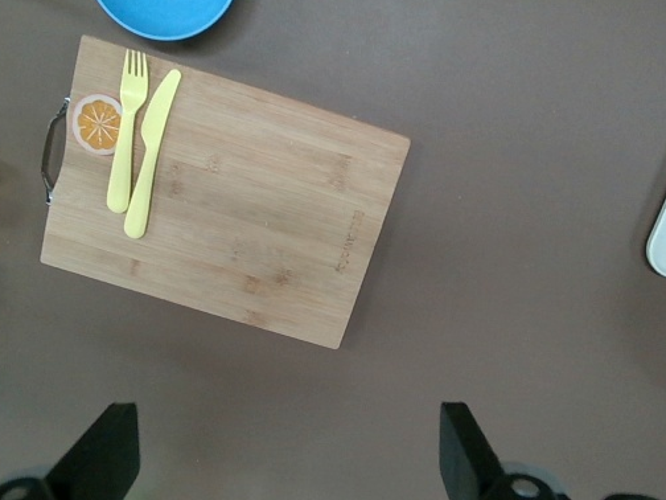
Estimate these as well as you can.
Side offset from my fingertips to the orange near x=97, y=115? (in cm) left: 21.0 cm
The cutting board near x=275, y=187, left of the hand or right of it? left
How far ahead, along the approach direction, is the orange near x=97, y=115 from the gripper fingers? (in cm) approx. 34.4 cm
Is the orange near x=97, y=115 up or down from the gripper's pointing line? up
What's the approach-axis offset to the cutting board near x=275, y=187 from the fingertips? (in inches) approx. 14.0 in
